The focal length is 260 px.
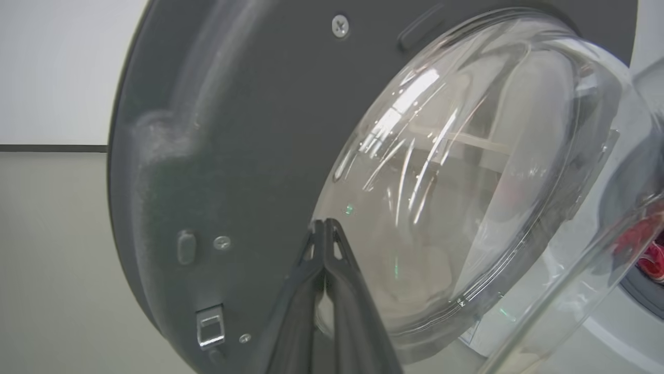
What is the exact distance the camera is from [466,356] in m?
0.53

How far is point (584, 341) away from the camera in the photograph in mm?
370

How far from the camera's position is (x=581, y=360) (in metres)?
0.38

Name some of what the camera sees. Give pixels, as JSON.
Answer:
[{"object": "washing machine door", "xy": [233, 130]}]
